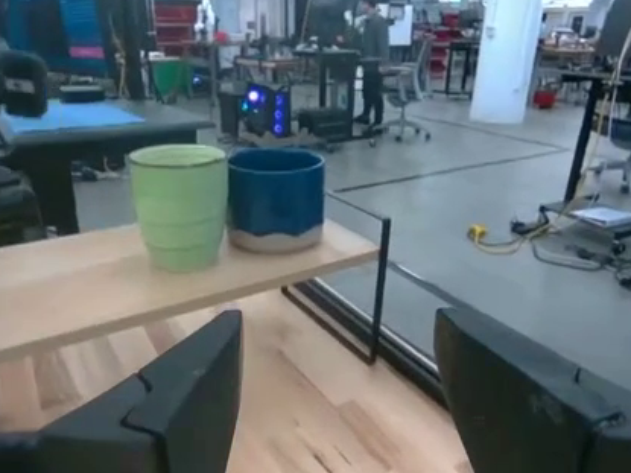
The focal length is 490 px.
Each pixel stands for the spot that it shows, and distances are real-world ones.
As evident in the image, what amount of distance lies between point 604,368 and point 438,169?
2.678 metres

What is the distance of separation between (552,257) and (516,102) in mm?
3244

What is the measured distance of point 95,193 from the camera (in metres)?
3.274

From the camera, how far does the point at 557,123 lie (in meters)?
5.987

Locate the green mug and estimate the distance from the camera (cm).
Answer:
(178, 206), 41.9 cm

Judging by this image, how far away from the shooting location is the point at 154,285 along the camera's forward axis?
43.1cm

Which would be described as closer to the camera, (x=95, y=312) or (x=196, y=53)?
(x=95, y=312)

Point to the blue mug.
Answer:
(277,195)

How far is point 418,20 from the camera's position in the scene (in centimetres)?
522.4

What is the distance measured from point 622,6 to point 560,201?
1.279 m

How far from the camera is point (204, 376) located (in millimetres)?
75

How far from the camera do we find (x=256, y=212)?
477 millimetres

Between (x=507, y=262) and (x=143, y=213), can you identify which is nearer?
(x=143, y=213)

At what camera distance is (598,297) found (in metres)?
2.511

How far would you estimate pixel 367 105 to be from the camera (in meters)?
5.116

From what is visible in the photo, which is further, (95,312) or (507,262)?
(507,262)

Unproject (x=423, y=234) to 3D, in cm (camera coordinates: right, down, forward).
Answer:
(67.0, -0.9, 313.5)

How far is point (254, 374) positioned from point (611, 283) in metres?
2.635

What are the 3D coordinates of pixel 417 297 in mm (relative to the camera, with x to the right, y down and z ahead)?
(498, 300, 2462)
